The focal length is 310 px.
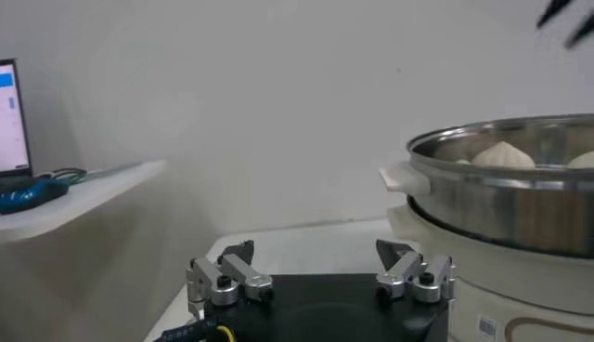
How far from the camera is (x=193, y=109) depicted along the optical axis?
26.84 inches

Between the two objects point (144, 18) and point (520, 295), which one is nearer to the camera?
point (520, 295)

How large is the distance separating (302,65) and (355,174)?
0.263m

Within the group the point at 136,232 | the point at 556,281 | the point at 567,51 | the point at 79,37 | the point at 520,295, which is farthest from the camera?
the point at 136,232

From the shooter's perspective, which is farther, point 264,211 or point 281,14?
point 264,211

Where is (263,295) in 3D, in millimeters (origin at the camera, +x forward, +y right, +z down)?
(155, -19, 62)

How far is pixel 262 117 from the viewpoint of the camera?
67.5 centimetres

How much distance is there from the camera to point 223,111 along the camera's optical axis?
26.71 inches

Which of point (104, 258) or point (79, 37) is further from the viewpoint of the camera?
point (104, 258)

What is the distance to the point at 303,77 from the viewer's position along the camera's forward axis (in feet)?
2.122

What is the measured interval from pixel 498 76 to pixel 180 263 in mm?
853

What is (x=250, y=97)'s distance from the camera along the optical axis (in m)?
0.666

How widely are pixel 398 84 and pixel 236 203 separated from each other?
452 mm

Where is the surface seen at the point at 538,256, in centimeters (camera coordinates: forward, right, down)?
(24.7, 19.6, 6.8)

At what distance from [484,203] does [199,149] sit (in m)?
0.596

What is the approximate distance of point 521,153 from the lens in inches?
15.80

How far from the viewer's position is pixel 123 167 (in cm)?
62.9

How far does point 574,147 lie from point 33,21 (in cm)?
103.4

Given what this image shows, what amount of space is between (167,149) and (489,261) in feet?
2.173

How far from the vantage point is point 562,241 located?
236mm

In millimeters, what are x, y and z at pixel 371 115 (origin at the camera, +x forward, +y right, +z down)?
(657, 155, -125)

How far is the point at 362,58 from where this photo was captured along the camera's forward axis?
0.628 metres

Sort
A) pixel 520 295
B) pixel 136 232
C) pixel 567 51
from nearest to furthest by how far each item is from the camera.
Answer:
pixel 520 295
pixel 567 51
pixel 136 232
